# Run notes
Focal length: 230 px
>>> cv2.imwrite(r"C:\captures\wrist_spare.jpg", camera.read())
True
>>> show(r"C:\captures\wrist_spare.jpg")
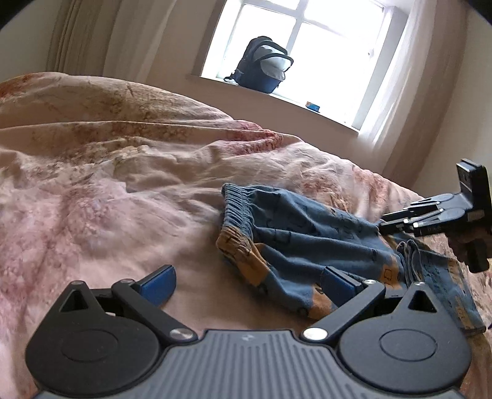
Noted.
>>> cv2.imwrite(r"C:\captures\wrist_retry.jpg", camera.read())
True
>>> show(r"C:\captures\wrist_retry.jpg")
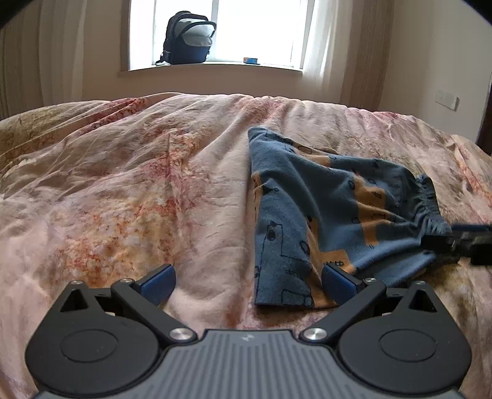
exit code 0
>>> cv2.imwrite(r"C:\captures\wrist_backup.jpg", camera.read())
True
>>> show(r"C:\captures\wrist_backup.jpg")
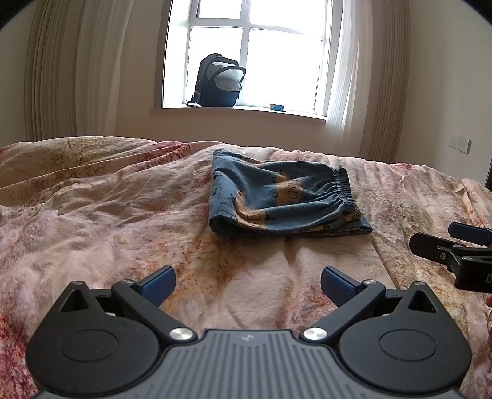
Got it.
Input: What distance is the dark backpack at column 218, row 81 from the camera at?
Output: 148.2 centimeters
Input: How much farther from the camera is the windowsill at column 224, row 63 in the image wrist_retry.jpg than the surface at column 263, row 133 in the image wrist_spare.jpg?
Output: 93.8 centimeters
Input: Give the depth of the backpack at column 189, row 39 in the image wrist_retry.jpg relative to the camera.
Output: 120.2 centimeters
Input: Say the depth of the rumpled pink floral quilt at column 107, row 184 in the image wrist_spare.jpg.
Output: 18.8 centimeters
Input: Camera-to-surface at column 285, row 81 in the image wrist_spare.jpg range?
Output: 195.9 centimeters
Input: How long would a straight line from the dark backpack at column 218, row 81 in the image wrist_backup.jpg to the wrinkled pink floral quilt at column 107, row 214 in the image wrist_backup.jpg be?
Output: 154.5 centimeters
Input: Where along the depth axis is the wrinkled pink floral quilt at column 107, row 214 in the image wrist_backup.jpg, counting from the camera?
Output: 27.8 centimeters
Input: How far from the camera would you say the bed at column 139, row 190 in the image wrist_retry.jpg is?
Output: 20.1 centimeters
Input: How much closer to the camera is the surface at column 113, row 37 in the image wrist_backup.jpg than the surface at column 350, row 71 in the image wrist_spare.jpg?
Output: 81.8 centimeters
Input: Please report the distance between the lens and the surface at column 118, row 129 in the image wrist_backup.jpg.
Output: 147.6 centimeters
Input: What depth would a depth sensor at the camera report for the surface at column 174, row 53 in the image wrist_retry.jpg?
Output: 127.7 centimeters
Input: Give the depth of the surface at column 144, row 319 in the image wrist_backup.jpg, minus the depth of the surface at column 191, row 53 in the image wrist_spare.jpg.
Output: -118.7 centimeters
